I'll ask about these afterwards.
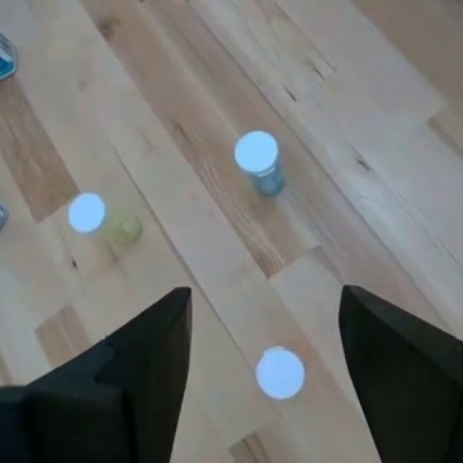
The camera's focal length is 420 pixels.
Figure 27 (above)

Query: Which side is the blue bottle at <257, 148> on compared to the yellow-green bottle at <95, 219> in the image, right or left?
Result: right
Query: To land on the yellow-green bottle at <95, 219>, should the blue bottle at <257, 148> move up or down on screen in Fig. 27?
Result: down
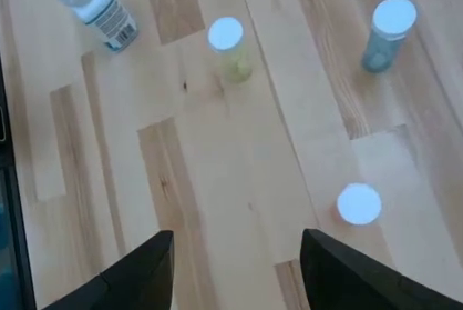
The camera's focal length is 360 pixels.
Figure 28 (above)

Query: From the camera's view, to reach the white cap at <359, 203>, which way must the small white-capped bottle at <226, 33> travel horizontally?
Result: right
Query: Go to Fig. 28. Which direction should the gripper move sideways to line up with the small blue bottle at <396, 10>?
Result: right
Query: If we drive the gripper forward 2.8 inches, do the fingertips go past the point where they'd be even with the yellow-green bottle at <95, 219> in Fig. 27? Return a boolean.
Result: False
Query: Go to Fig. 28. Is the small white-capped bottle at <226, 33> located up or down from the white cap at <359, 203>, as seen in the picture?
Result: up
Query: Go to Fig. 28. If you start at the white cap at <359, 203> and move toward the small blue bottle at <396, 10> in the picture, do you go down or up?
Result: up
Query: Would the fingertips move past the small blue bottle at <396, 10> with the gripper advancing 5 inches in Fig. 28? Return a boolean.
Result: False
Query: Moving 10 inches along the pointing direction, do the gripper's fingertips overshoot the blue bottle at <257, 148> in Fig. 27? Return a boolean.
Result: True
